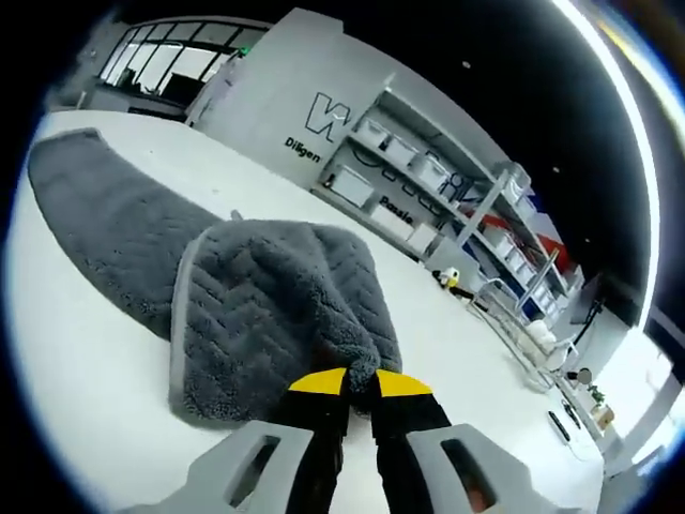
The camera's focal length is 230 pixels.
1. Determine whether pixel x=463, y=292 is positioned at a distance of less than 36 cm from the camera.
Nope.
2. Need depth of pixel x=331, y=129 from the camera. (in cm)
Around 217.4 cm.
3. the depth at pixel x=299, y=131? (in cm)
Maybe 214.2 cm.
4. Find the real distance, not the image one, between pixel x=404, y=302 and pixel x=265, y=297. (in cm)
Just about 31.4 cm.
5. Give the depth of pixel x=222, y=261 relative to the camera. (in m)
Close to 0.127 m.
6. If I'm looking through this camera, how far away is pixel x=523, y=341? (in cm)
Close to 52.0 cm.
